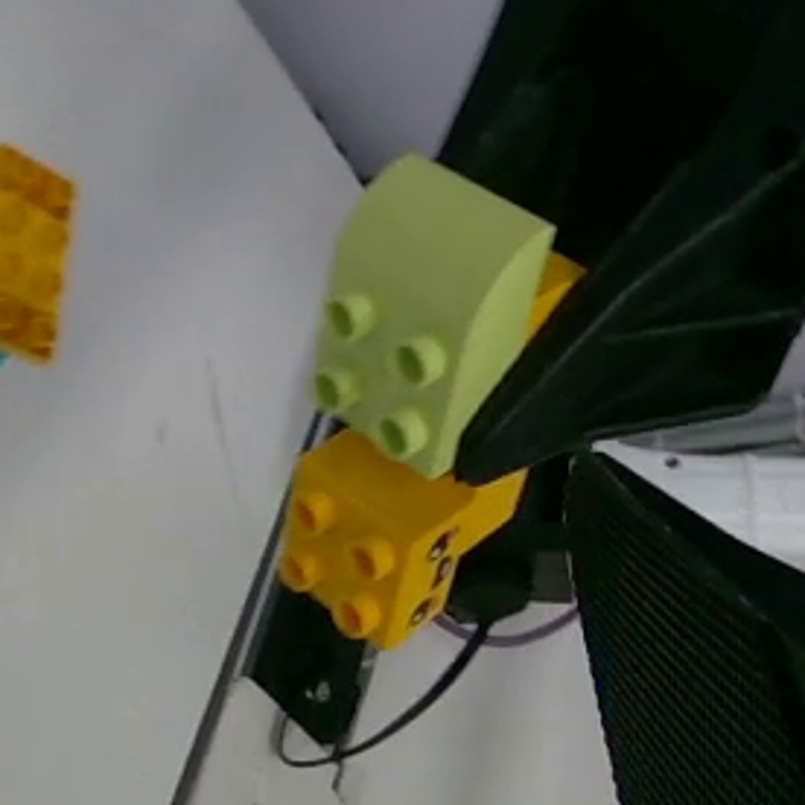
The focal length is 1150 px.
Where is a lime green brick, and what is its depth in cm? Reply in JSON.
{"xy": [436, 278], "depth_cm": 18.6}
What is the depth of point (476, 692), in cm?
74.6
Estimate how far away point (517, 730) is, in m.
0.781
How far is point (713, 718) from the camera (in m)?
0.096
